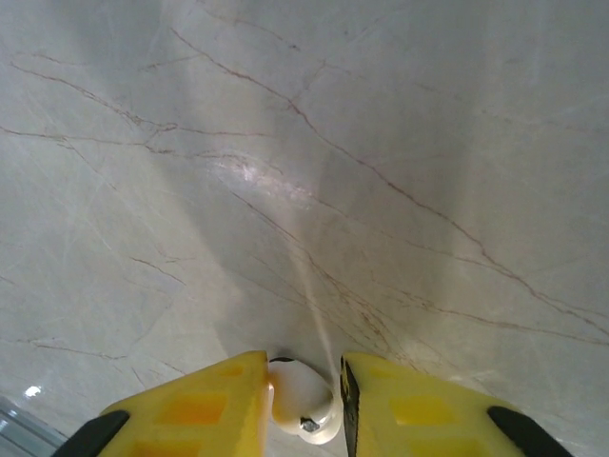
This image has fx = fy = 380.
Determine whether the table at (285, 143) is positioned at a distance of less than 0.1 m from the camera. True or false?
True.
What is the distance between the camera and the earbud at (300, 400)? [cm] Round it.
9 cm.
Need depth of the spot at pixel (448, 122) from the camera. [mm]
60 mm.
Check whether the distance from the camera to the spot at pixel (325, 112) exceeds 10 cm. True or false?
False.
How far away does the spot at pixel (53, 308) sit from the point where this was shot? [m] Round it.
0.13 m.
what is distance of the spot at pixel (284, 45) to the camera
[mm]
65 mm.
